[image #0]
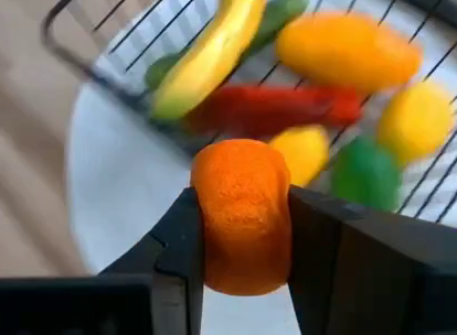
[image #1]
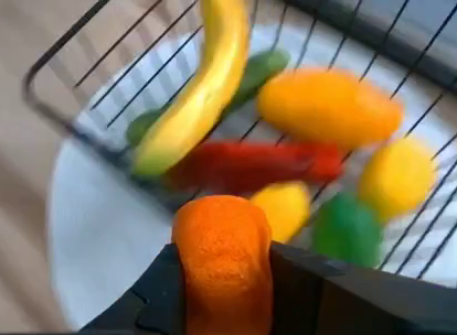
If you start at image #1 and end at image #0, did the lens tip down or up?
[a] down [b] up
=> [a] down
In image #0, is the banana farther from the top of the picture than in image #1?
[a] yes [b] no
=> [b] no
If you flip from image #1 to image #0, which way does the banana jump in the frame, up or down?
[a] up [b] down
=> [a] up
